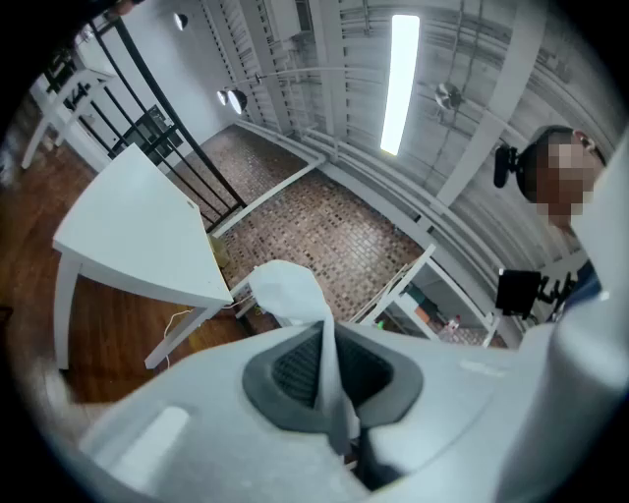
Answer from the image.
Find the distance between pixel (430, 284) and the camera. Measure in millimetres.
1105 millimetres
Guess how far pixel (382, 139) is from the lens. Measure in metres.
1.100 metres
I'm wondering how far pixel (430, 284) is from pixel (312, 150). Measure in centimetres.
266.2 centimetres
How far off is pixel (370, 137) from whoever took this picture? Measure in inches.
68.8 inches
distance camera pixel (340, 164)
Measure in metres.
2.356 metres
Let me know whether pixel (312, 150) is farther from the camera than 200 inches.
nope
